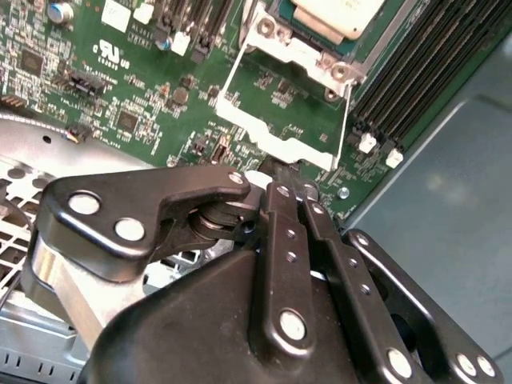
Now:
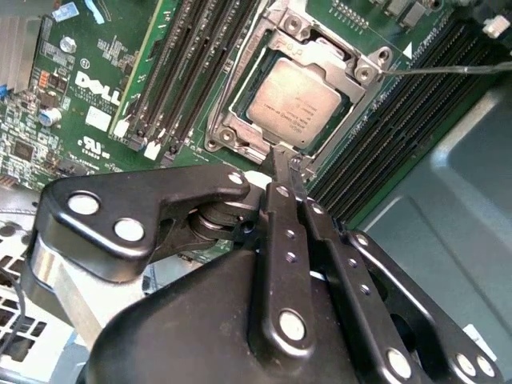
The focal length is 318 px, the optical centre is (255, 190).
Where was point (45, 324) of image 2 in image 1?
hidden
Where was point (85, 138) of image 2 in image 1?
[101, 42]
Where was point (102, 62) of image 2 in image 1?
out of view
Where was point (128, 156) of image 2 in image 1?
[150, 63]
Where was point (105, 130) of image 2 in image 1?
[124, 30]
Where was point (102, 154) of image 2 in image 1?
[120, 62]
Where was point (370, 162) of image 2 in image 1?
[429, 60]
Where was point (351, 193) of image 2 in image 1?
[407, 100]
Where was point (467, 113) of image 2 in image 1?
out of view
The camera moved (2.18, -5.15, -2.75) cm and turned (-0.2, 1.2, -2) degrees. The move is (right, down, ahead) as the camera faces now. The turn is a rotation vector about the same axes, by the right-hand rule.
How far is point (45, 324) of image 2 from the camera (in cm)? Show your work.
In image 1: hidden, so can't triangulate
Estimated depth ≈ 21.7 cm
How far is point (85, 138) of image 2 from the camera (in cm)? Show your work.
In image 1: (101, 42)
Lens distortion: small
Corrected for the turn = (101, 42) rotated by (0.2, -1.2, 2) degrees = (98, 34)
Parallax in y = 34 - 138 = -104 px
Pixels from centre = 34 - 190 = -156 px
Depth = (focal length × move down - pixels from centre × move ahead) / parallax = (318 × (-5.15) - (-156) × (-2.75)) / (-104) = (-1637.7 - 429) / (-104) = -2066.7 / (-104) = 19.9 cm
